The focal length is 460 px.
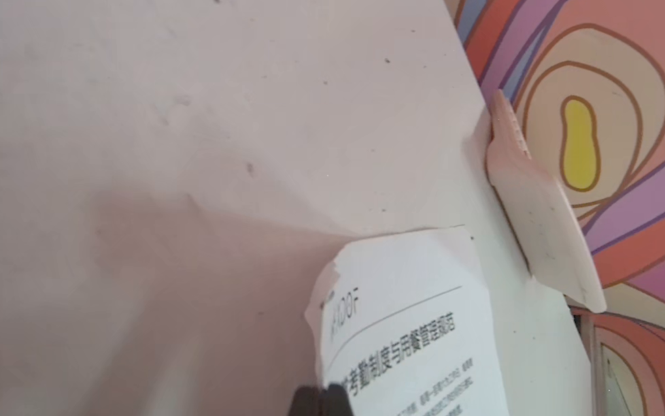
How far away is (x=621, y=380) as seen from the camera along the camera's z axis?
23.45 inches

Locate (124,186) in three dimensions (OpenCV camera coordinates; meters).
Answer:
(-0.051, -0.005, 0.109)

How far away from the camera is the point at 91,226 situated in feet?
0.334

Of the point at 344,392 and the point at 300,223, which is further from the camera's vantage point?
the point at 300,223

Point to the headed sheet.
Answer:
[418, 377]

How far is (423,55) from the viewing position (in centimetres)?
27.7

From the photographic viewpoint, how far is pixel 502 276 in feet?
1.063

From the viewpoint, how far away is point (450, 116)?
0.973 feet

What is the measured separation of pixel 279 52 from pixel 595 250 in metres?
0.444

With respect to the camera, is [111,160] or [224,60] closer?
[111,160]

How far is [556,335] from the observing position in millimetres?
405

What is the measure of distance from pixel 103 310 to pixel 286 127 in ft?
0.275

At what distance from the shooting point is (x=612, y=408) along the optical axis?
1.764 feet

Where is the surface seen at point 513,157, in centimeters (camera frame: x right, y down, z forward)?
(12.2, -3.4, 31.5)

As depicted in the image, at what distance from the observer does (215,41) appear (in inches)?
5.49

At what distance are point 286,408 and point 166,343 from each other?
4.7 cm

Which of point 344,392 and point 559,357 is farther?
point 559,357

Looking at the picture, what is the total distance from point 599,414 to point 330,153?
17.99 inches
